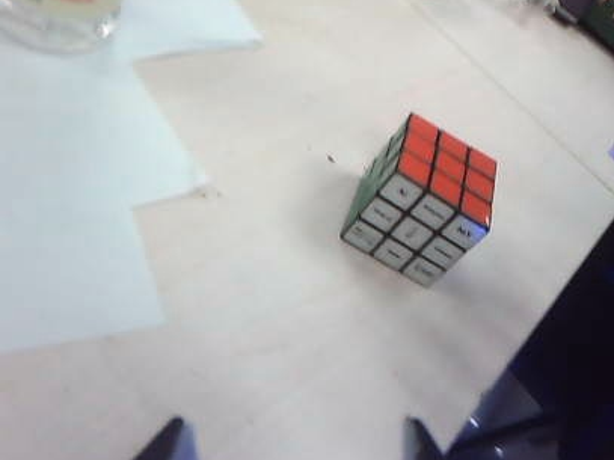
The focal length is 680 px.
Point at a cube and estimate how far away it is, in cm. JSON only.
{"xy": [418, 214], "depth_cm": 33.8}
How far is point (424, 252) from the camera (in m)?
0.352
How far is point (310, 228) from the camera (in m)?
0.356
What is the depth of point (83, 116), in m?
0.330
